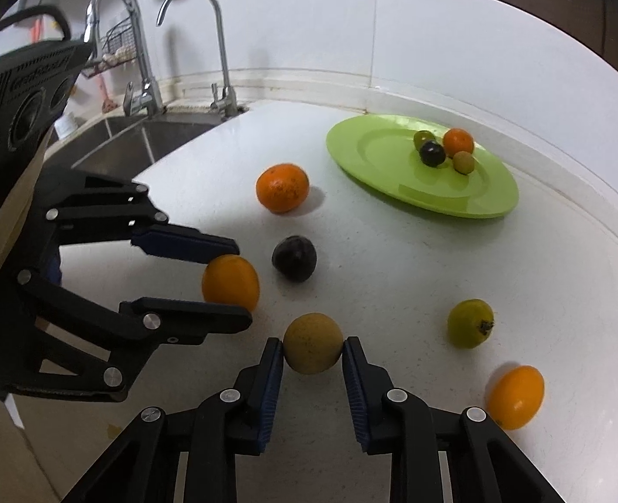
<question>Hey, which is nearer the camera, the white backsplash at column 482, row 73 or the tan round fruit at column 313, row 343?</question>
<answer>tan round fruit</answer>
<question>Depth order question: does point column 384, row 188 come after point column 348, row 478 going away from the camera? Return a boolean.</question>
<answer>True</answer>
<question>Is it point column 245, row 202 or point column 200, row 443 that's closer to the camera?</question>
<answer>point column 200, row 443</answer>
<question>So how far is the tan round fruit at column 313, row 343 from point column 235, row 193 (meters)?</question>
<answer>0.171</answer>
